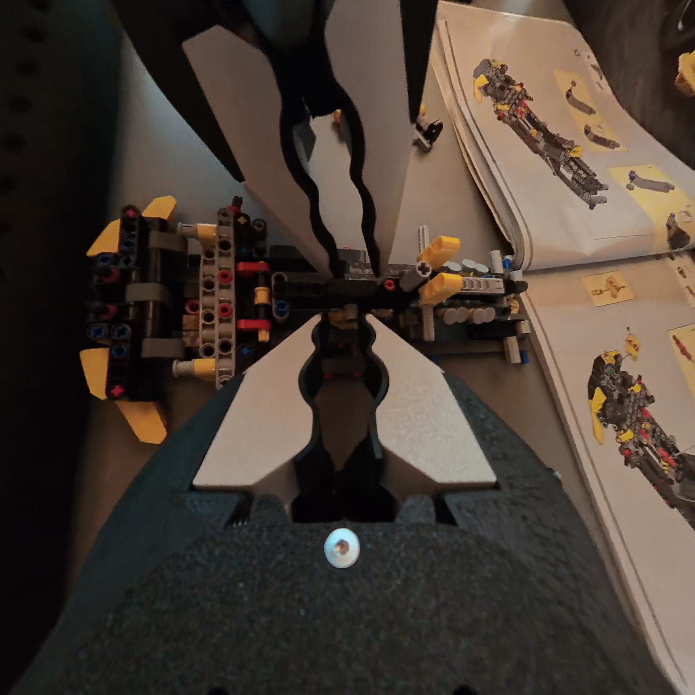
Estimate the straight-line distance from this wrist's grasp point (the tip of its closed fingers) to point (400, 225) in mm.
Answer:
88

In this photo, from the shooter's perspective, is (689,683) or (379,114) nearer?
(379,114)

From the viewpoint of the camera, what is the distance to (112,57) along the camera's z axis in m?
0.168

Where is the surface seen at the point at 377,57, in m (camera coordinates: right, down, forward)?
(0.010, -0.094, 0.094)

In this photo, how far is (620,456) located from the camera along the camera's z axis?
0.618 ft

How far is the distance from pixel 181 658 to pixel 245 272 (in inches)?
5.08

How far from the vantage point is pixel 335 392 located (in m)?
0.160

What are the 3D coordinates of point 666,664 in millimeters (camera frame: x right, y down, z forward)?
(176, 175, 161)

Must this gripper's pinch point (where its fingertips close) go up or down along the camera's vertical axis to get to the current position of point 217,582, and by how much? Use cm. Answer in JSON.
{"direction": "down", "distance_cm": 5.2}

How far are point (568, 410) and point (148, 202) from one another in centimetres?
28.0

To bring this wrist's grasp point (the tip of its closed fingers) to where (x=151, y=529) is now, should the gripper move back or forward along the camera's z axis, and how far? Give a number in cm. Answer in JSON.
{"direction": "back", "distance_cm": 9.7}

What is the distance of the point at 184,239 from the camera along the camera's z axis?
0.444ft

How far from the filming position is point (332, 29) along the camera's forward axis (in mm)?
89

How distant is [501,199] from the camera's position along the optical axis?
206 millimetres

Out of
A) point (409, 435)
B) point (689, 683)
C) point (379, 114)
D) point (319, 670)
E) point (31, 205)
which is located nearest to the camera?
point (319, 670)

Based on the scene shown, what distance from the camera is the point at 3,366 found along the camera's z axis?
0.112 metres

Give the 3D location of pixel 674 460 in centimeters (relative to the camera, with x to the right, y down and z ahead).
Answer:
(22.1, 7.6, 19.7)

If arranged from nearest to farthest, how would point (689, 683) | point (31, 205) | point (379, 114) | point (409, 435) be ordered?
point (409, 435) < point (379, 114) < point (31, 205) < point (689, 683)

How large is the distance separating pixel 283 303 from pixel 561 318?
0.191 m

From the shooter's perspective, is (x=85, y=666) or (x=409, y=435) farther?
(x=409, y=435)

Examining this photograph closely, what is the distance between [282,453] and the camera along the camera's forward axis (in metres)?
0.070

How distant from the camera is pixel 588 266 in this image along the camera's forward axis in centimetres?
22.1

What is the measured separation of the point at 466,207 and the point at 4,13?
0.272m

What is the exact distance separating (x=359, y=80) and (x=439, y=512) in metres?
0.130

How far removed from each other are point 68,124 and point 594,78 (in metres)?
0.435

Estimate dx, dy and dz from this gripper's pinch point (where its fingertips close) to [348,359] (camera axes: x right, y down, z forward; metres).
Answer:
(0.001, 0.021, 0.005)

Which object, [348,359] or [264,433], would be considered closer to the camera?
[264,433]
